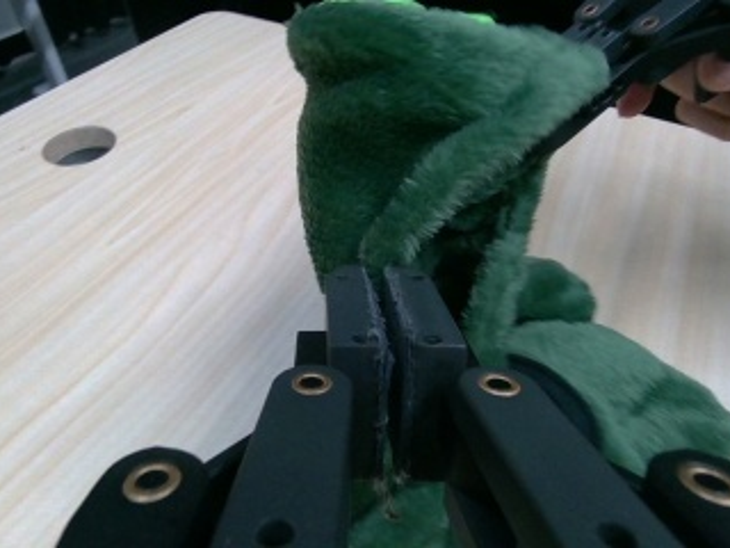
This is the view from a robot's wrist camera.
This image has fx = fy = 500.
The image puts pixel (311,39) at a depth of 11 cm.
Between pixel (503,243) and pixel (169,236), the one that lies farther from the camera is pixel (169,236).
The distance from the camera to pixel (37,476) is 19 cm.
The offset in depth of pixel (179,215) relative to pixel (60,498) is 11 cm.
Looking through the camera, pixel (138,144) is about 34 cm away.
The vector from pixel (169,236) to pixel (179,215) has a length of 2 cm.
